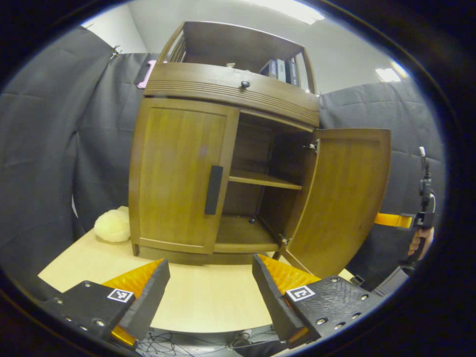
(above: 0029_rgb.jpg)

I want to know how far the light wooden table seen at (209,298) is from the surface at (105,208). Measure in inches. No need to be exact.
About 37 inches.

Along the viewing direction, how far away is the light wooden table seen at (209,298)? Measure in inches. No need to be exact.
About 14 inches.

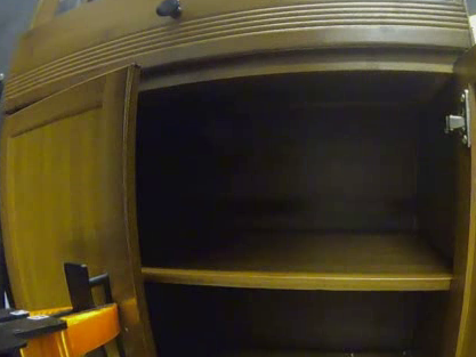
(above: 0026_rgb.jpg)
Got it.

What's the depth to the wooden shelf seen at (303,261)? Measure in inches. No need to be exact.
About 14 inches.

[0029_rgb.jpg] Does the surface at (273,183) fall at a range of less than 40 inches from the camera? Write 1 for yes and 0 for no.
1

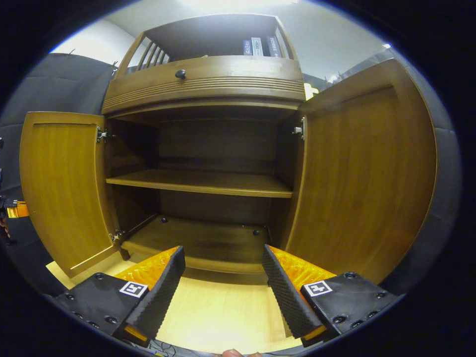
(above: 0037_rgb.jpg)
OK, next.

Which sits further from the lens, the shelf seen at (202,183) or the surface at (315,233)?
The shelf seen at (202,183).

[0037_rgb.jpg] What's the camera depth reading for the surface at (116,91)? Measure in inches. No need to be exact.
About 11 inches.

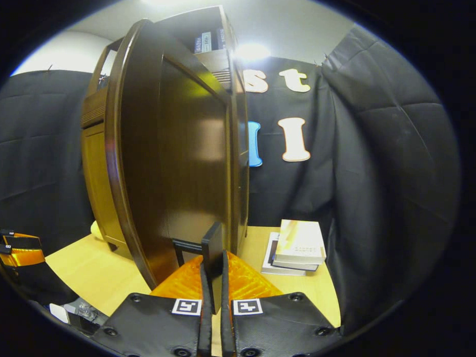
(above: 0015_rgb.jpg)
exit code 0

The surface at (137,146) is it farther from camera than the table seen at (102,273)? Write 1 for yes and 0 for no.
0

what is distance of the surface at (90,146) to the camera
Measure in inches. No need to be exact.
About 15 inches.

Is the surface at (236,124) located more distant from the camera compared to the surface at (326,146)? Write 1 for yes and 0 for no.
0

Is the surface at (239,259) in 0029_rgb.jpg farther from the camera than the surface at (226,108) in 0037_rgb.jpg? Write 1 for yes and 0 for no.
1

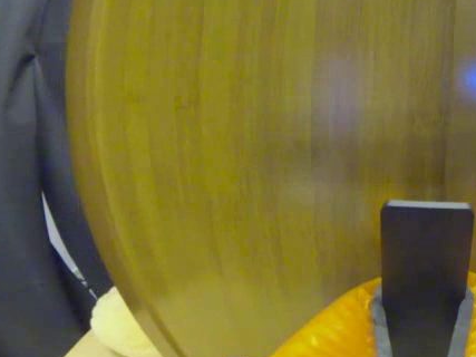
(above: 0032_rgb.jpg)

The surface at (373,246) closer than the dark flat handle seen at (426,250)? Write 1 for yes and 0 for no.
0

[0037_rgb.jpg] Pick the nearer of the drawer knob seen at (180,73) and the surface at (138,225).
The drawer knob seen at (180,73).

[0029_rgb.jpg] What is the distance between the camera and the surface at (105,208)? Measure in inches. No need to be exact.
About 30 inches.

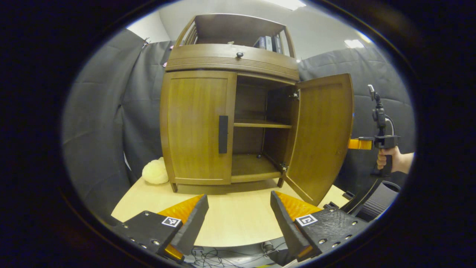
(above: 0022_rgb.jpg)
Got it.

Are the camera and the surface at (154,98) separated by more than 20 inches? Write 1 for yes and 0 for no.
1

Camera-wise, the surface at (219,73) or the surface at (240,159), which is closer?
The surface at (219,73).

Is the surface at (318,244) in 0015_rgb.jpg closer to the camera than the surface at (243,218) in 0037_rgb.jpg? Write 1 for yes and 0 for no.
1

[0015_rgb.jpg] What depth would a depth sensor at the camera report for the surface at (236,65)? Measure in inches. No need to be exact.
About 12 inches.

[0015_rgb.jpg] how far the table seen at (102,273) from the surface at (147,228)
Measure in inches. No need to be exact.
About 24 inches.

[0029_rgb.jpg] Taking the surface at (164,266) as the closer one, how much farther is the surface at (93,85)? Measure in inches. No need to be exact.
About 16 inches.

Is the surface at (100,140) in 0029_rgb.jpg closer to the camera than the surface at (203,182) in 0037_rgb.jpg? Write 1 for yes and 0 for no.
0

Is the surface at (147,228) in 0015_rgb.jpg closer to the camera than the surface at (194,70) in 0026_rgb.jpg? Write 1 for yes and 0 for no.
1

